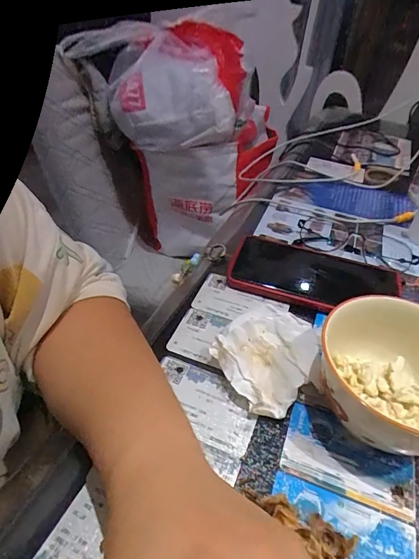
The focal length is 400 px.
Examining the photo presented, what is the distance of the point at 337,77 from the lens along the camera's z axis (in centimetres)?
90.9

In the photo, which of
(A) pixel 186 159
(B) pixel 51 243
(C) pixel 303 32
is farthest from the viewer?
(C) pixel 303 32

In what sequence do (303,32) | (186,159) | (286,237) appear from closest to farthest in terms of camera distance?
1. (286,237)
2. (186,159)
3. (303,32)

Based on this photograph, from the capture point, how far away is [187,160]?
72.1cm

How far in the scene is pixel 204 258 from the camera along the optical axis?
435 millimetres

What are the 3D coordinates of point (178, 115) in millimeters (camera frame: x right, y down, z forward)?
(-55, -285, 690)

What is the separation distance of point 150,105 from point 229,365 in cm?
55.8

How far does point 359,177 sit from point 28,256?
527mm

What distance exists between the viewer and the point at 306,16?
34.94 inches

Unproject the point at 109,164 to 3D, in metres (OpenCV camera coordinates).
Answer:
(-0.207, -0.237, 0.816)

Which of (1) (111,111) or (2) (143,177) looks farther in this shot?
(2) (143,177)

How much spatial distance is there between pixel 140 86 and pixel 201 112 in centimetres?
11.5

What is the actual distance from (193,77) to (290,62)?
452 mm

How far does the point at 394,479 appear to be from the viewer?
0.267 m

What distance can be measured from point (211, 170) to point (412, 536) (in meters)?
0.623

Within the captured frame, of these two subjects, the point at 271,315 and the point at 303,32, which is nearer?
the point at 271,315

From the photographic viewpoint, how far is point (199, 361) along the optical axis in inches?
12.91

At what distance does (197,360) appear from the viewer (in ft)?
1.079

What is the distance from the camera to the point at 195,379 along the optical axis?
1.028 feet

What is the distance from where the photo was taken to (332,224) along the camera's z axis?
0.496 meters

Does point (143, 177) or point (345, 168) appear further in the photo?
point (143, 177)

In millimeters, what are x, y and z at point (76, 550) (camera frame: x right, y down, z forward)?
(-74, 152, 222)

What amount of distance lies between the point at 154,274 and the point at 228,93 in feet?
1.408
